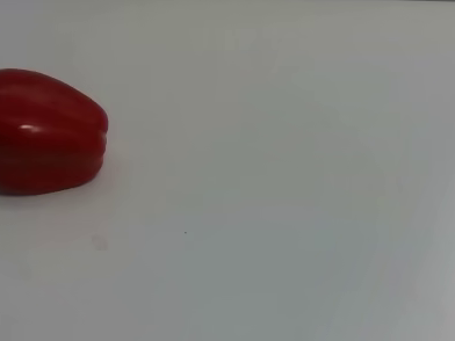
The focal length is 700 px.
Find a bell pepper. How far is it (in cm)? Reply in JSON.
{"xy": [37, 138], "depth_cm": 45.6}
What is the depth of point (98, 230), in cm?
48.2
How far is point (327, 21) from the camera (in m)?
0.659
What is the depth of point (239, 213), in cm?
50.0
